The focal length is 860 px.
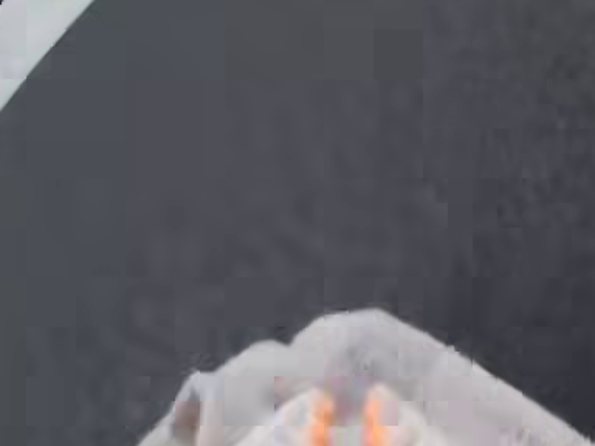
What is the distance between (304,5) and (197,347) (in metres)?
0.158

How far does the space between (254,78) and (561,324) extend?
0.177 m

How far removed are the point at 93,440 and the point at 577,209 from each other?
0.560 feet

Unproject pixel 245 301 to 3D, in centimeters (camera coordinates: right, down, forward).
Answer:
(-1.6, 2.5, 26.8)

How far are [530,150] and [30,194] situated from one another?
0.801 feet

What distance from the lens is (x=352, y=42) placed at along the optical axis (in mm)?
315

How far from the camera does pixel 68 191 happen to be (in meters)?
0.369

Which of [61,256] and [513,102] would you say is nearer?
[513,102]

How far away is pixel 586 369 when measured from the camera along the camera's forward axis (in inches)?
7.56

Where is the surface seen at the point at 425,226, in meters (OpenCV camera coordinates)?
(0.037, 0.001, 0.245)

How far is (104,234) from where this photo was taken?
0.333 m

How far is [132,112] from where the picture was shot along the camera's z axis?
0.376m

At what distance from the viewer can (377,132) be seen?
10.97 inches

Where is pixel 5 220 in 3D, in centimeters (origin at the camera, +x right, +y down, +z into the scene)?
(-14.0, -0.3, 38.8)

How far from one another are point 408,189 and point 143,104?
0.162m

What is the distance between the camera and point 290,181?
28.8cm

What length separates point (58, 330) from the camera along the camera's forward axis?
1.038 feet

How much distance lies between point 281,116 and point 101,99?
0.128 metres

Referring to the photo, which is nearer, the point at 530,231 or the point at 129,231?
the point at 530,231

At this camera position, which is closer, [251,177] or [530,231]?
[530,231]

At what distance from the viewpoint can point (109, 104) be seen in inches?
15.52
